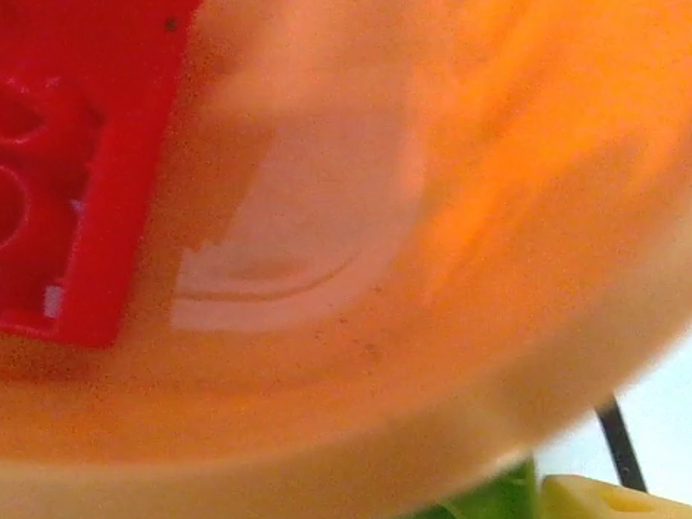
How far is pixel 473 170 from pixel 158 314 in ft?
0.186

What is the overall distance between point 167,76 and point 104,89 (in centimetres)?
1.3

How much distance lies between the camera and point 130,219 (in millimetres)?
88

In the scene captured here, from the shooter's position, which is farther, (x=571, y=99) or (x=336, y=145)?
(x=336, y=145)

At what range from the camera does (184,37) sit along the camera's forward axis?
8.9 cm

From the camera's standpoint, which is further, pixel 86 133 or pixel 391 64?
pixel 391 64

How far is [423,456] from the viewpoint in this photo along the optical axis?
3.5 centimetres

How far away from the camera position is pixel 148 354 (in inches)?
3.68

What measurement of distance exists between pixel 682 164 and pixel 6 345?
3.72 inches

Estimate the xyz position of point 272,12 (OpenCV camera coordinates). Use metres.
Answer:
(-0.014, -0.045, 0.110)

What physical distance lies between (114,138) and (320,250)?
0.122ft

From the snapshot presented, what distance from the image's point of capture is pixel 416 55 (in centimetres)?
10.8

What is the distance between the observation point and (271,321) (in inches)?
3.79

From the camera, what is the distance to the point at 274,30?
0.109 meters

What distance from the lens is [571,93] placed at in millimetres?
67

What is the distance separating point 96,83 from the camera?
7.8 centimetres

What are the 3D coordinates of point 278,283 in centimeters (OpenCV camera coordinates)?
(-1.1, 0.4, 9.8)

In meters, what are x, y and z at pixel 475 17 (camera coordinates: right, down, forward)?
(0.022, -0.042, 0.105)

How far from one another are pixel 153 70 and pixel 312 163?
31 millimetres

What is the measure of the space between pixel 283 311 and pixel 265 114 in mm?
36
